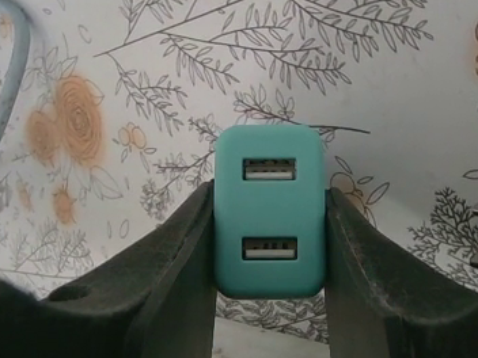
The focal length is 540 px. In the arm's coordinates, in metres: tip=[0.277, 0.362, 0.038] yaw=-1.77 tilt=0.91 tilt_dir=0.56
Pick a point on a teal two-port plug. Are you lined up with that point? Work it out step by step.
Teal two-port plug: pixel (270, 210)
Spot straight below the gripper: (327, 176)
Offset right in the picture: about 0.017 m, ignoring height (the point only appears left of the landing spot because of the viewpoint)
Offset up in the picture: about 0.008 m, ignoring height (the point only appears below the landing spot because of the viewpoint)
Picture right, in the arm's axes = (cos(yaw), sin(yaw)) = (cos(-1.77), sin(-1.77)) = (-0.198, -0.980)
Picture up, in the arm's axes = (-sin(yaw), cos(yaw)) = (0.980, -0.198)
Move = offset right * picture right + offset up * picture up = 0.017 * (-0.198, -0.980) + 0.008 * (0.980, -0.198) = (0.004, -0.018) m
New position = tip + move = (0.277, 0.362) + (0.004, -0.018) = (0.281, 0.344) m
Distance to move = sqrt(0.004^2 + (-0.018)^2) = 0.018 m
Lined up (within 0.02 m)? 0.018 < 0.02, so yes
